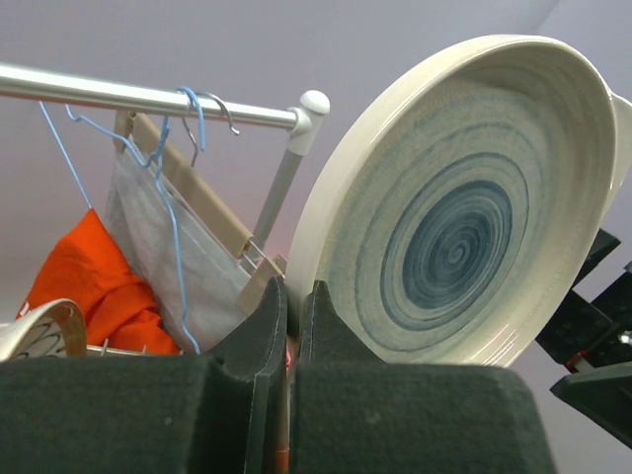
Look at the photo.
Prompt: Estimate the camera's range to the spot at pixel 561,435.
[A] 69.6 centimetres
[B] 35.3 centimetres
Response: [A]

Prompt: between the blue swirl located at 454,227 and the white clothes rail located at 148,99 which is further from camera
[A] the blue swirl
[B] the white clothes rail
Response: [B]

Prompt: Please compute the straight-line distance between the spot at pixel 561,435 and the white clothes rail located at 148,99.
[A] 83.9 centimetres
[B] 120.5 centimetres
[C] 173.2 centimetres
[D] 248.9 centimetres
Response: [A]

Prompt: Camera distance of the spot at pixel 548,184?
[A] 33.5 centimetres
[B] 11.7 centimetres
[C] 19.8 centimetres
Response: [C]

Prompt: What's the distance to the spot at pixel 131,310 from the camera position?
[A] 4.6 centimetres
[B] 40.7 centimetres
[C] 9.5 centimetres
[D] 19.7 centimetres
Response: [B]

